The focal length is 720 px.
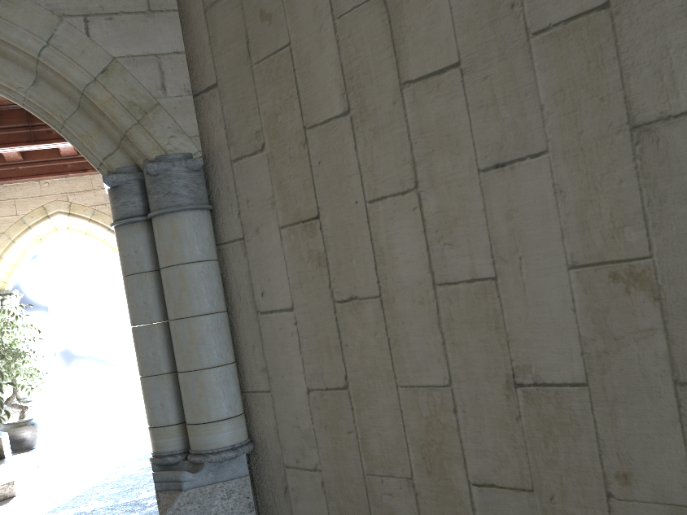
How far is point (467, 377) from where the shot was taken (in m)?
2.37

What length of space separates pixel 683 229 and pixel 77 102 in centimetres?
253

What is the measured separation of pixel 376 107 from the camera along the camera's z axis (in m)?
2.56

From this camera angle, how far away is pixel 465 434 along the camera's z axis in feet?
7.85

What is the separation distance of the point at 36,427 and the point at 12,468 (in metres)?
1.75

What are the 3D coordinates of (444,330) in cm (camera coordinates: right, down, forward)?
(34, 25, 242)

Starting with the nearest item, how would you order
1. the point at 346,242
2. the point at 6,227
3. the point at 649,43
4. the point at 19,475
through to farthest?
the point at 649,43
the point at 346,242
the point at 19,475
the point at 6,227

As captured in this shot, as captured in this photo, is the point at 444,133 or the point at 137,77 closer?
the point at 444,133

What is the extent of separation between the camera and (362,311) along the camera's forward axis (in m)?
2.69

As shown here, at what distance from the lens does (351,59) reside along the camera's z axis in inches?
104

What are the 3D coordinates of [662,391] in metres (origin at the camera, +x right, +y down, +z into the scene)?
(0.86, 0.36, 1.91)

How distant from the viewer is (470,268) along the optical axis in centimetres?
233

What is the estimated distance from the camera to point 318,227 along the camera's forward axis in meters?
2.82

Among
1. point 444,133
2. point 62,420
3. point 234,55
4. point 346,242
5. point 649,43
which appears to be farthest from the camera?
point 62,420

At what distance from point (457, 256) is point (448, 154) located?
333 mm

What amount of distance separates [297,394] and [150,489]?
2149 millimetres

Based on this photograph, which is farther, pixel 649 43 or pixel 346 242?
pixel 346 242

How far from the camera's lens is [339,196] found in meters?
2.73

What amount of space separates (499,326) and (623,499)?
0.62 m

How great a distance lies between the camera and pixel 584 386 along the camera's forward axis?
2.07m

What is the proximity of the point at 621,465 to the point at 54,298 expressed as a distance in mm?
9499

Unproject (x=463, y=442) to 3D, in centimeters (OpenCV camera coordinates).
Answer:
(41, 63, 240)

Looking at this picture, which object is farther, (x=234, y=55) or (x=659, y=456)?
(x=234, y=55)
